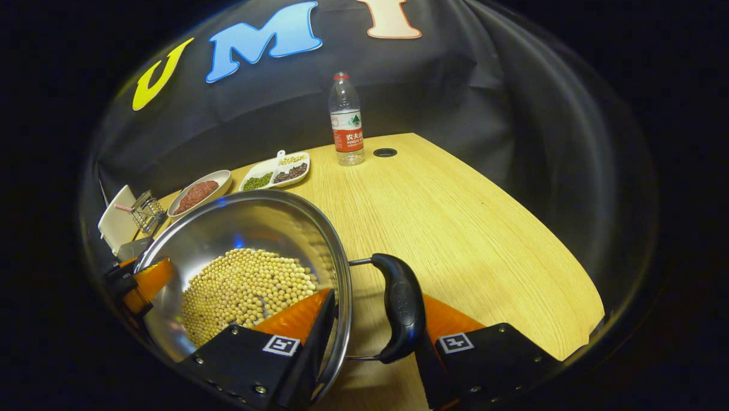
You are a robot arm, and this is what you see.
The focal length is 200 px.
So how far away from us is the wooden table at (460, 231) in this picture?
Roughly 20.3 cm.

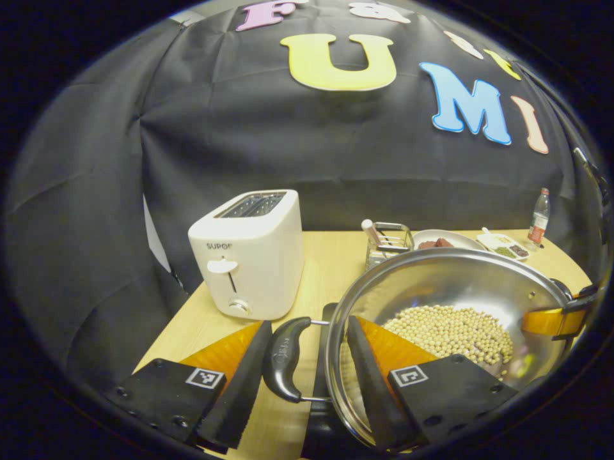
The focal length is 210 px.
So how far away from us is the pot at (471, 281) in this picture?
Roughly 21.1 cm.

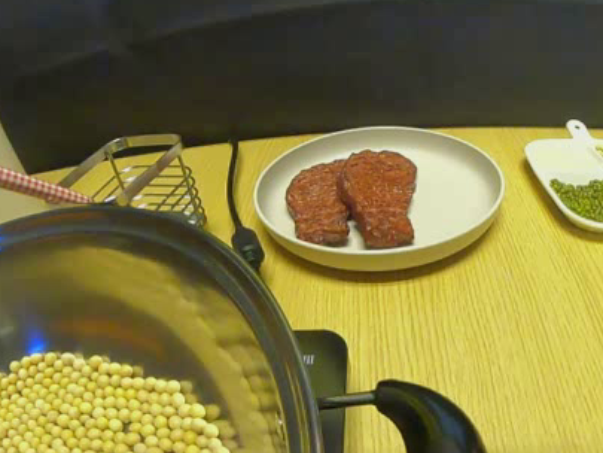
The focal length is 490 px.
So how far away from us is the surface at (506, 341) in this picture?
Roughly 26.1 cm.

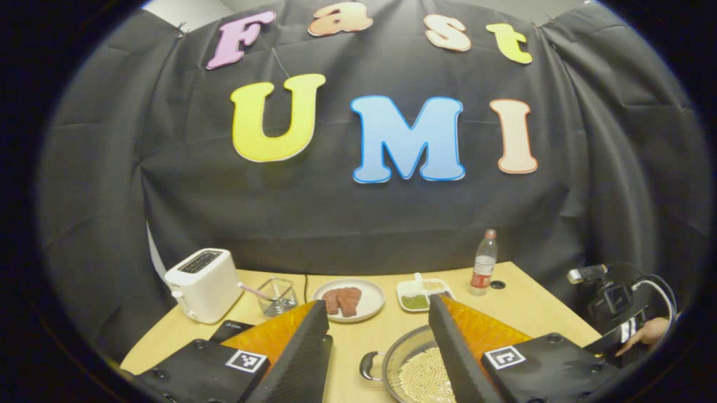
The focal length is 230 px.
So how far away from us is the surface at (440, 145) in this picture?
Roughly 71.7 cm.

